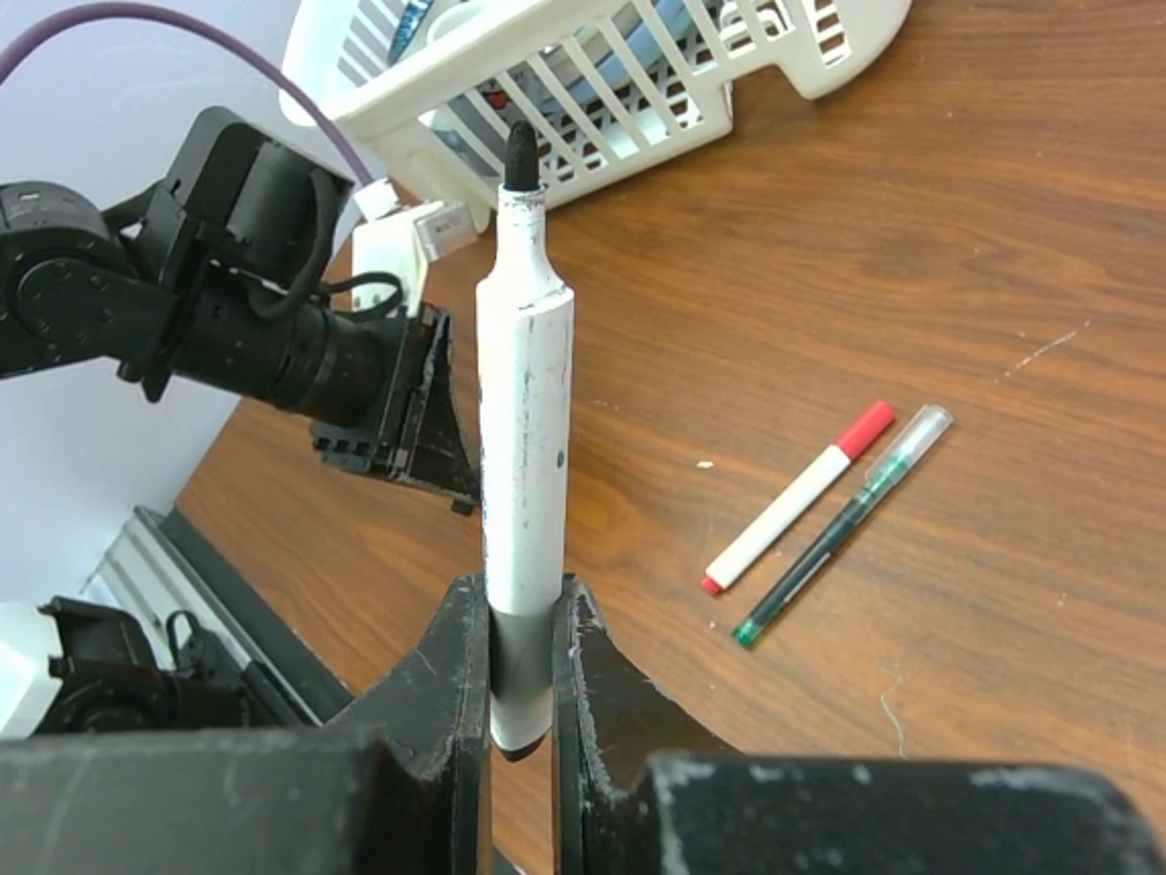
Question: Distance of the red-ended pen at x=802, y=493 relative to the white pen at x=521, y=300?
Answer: ~317 millimeters

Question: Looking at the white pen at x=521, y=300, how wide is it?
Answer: ~12 millimeters

